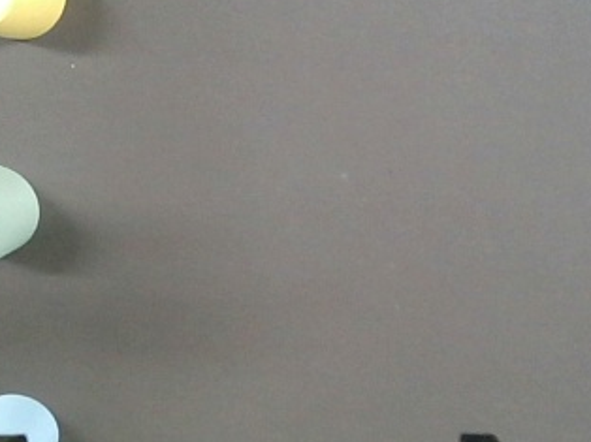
The vector from the surface at (364, 420) to the surface at (492, 362) has a length of 12.4 centimeters.
The distance from the surface at (207, 409) to the surface at (230, 205) is 18.8 centimeters.
The Euclidean distance from the surface at (326, 394) to the surface at (136, 335) measures 17.4 centimeters.
